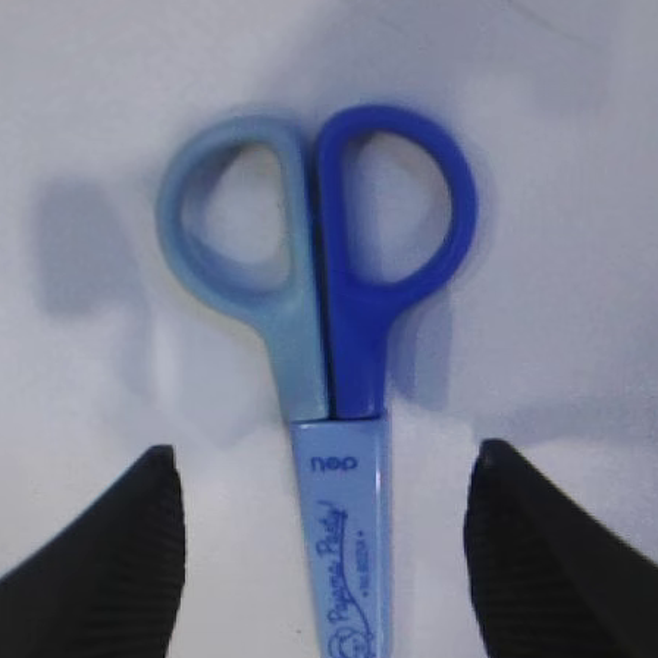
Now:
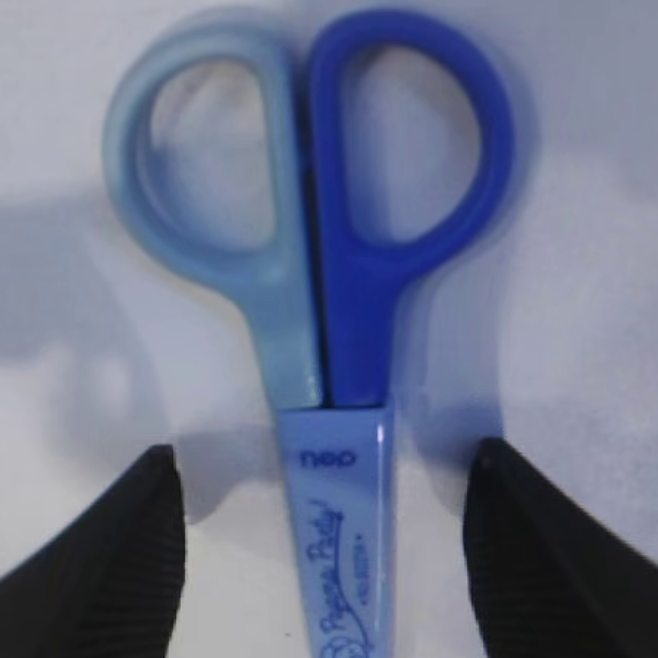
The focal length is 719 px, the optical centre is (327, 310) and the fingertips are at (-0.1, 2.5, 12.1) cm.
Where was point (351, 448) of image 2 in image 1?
[353, 454]
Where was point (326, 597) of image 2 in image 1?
[333, 589]
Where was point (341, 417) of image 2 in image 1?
[344, 428]
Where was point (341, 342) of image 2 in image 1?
[343, 364]
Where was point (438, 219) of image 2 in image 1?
[419, 265]
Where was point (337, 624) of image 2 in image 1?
[342, 616]
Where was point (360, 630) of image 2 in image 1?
[362, 621]
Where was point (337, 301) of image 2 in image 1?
[339, 330]
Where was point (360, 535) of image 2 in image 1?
[362, 532]
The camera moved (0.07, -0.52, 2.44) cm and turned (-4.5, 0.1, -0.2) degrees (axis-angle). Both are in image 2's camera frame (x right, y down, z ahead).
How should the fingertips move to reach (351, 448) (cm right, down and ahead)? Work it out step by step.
Match in image 1: (353, 454)
Lens distortion: small
With the camera's turn undone = (353, 454) rotated by (4.5, -0.1, 0.2) degrees = (351, 396)
Shift in y = 396 - 448 = -52 px
Pixels from centre = 396 - 310 = 86 px
Depth = (focal length · move down - pixels from centre · move ahead) / shift = (719 · (-0.52) - 86 · 2.44) / (-52) = (-373.88 - 209.84) / (-52) = -583.72 / (-52) = 11.2 cm
Right of the camera = (x - centre x) · depth / focal length = (351 - 327) · 11.2 / 719 = 0.4 cm
Down from the camera = (y - centre y) · depth / focal length = (448 - 310) · 11.2 / 719 = 2.1 cm
Offset = (right, down, depth) - fingertips = (0.4, 2.1, 11.2) - (-0.1, 2.5, 12.1) = (0.5, -0.4, -0.9) cm
Would the fingertips close on that exact spot? yes
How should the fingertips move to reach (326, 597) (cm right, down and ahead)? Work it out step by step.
Match in image 1: (333, 589)
Lens distortion: small
With the camera's turn undone = (333, 589) rotated by (4.5, -0.1, 0.2) degrees = (331, 526)
Shift in y = 526 - 597 = -71 px
Pixels from centre = 526 - 310 = 216 px
Depth = (focal length · move down - pixels from centre · move ahead) / shift = (719 · (-0.52) - 216 · 2.44) / (-71) = (-373.88 - 527.04) / (-71) = -900.92 / (-71) = 12.7 cm
Right of the camera = (x - centre x) · depth / focal length = (326 - 327) · 12.7 / 719 = 0.0 cm
Down from the camera = (y - centre y) · depth / focal length = (597 - 310) · 12.7 / 719 = 5.1 cm
Offset = (right, down, depth) - fingertips = (0.0, 5.1, 12.7) - (-0.1, 2.5, 12.1) = (0.1, 2.6, 0.6) cm
Would the fingertips close on that exact spot? no
